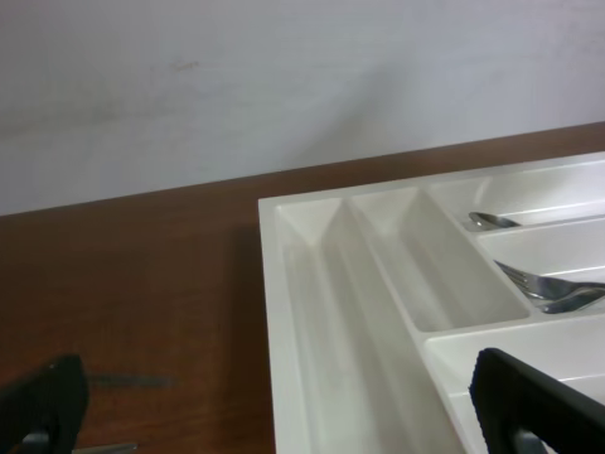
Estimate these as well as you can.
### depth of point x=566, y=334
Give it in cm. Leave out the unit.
26.3

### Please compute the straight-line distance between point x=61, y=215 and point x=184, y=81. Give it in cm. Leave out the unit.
25.3

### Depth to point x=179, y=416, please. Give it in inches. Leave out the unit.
10.9

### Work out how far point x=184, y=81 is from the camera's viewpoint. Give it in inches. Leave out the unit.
21.2

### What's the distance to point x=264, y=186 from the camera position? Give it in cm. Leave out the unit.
57.2

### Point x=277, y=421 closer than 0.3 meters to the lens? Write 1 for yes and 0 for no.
1

